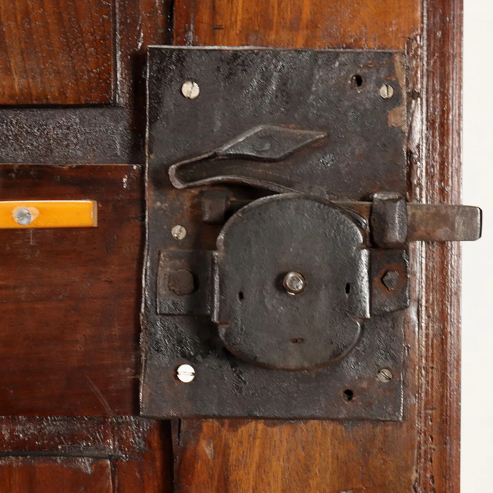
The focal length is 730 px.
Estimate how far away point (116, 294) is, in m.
0.422
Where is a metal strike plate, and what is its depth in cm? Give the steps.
Pixel: (279, 235)
Edge pixels: (276, 416), (279, 49)
Size in pixels = √((279 - 276)² + (416 - 49)²) = 367 px
Physical size ≈ 21.0 cm
Distance = focal length × physical size / size in pixels = 730 × 21.0 / 367 = 41.8 cm
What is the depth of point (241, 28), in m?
0.420
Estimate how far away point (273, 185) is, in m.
0.410
